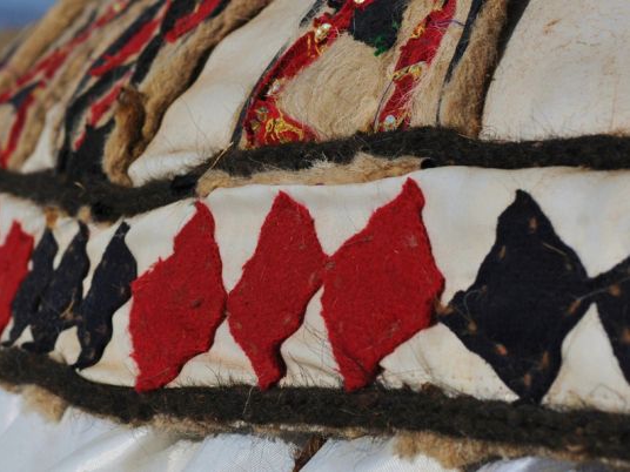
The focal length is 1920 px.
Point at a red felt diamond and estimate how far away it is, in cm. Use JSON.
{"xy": [381, 287], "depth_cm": 289.7}
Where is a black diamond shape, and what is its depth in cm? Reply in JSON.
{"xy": [521, 301], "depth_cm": 269.6}
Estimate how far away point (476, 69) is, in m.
2.928
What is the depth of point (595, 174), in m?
2.698
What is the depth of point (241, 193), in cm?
320.7
